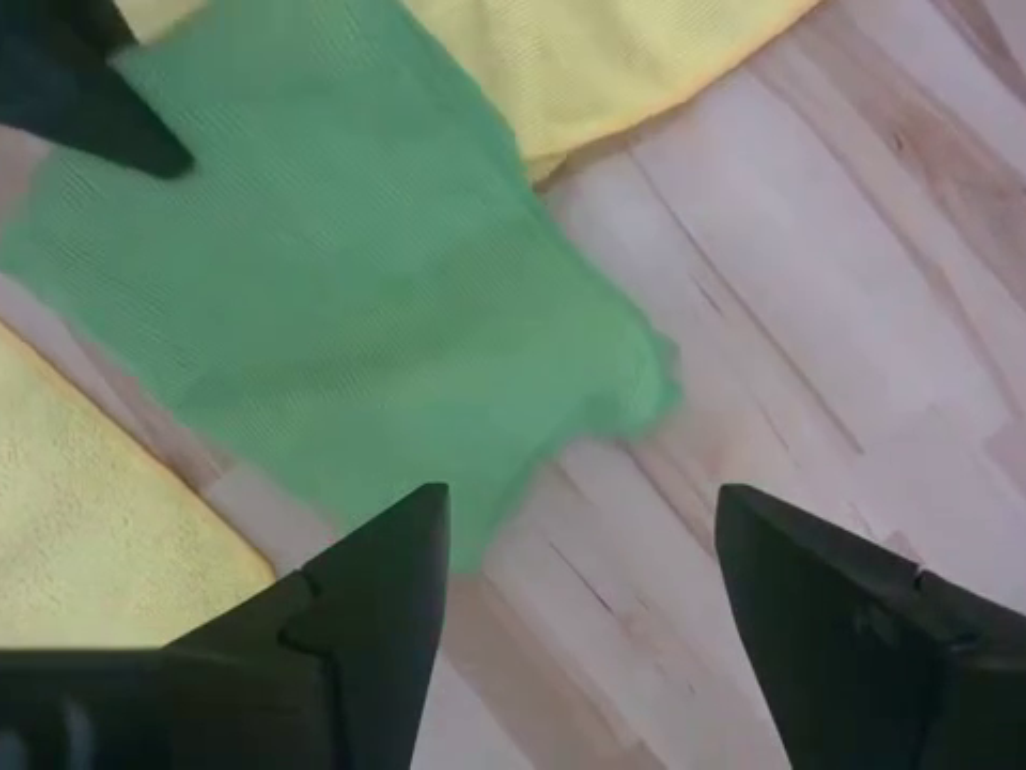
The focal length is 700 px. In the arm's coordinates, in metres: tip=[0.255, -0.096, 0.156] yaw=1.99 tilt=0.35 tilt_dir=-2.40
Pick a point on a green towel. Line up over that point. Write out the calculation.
Green towel: at (370, 328)
Going straight down, the gripper lands at: (592, 426)
Gap right in the image ≈ -0.085 m
Gap up in the image ≈ 0.038 m
Image right, in the arm's axes = (cos(yaw), sin(yaw)) = (cos(1.99), sin(1.99)) = (-0.407, 0.913)
Image up, in the arm's axes = (-sin(yaw), cos(yaw)) = (-0.913, -0.407)
Move = gap right · image right + gap up · image up = -0.085 · (-0.407, 0.913) + 0.038 · (-0.913, -0.407) = (0.000, -0.093) m
Target = tip + move = (0.255, -0.096) + (0.000, -0.093) = (0.255, -0.189) m
Length of the move = √(0.000² + (-0.093)²) = 0.093 m
Already lined up (within 0.02 m)? 0.093 ≥ 0.02, so no
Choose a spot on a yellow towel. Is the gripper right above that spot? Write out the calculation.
Yellow towel: at (24, 537)
Going straight down, the gripper lands at: (592, 426)
Gap right in the image ≈ -0.247 m
Gap up in the image ≈ -0.052 m
Image right, in the arm's axes = (cos(yaw), sin(yaw)) = (cos(1.99), sin(1.99)) = (-0.407, 0.913)
Image up, in the arm's axes = (-sin(yaw), cos(yaw)) = (-0.913, -0.407)
Move = gap right · image right + gap up · image up = -0.247 · (-0.407, 0.913) + (-0.052) · (-0.913, -0.407) = (0.148, -0.204) m
Target = tip + move = (0.255, -0.096) + (0.148, -0.204) = (0.403, -0.300) m
Length of the move = √(0.148² + (-0.204)²) = 0.252 m
Lined up (within 0.02 m)? 0.252 ≥ 0.02, so no
